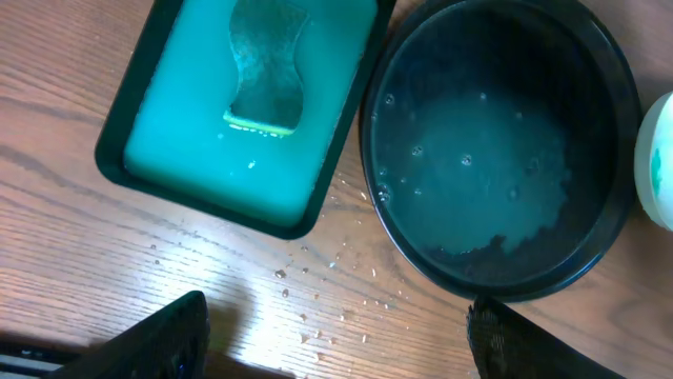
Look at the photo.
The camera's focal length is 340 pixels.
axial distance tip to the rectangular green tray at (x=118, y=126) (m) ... 0.206
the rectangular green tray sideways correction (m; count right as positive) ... -0.184
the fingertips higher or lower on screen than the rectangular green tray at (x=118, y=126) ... lower
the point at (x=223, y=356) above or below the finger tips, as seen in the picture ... below
